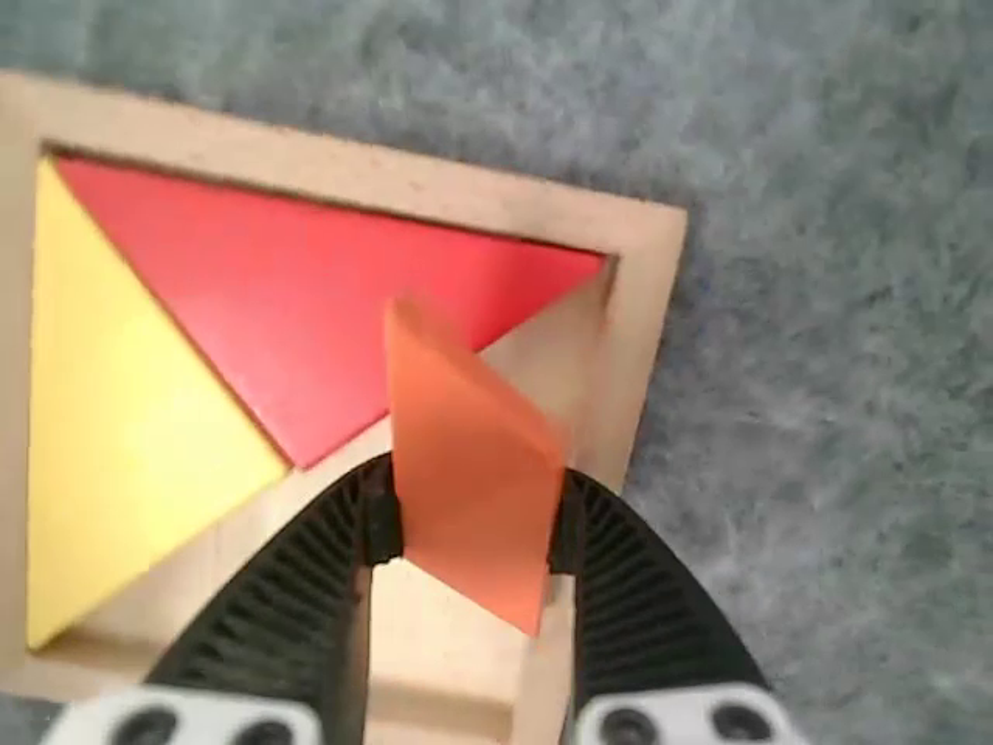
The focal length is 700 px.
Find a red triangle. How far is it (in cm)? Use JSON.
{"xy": [276, 283], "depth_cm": 12.6}
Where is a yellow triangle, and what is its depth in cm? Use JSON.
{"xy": [146, 450], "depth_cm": 13.5}
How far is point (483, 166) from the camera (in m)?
0.129
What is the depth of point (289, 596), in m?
0.091
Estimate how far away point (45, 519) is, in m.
0.139
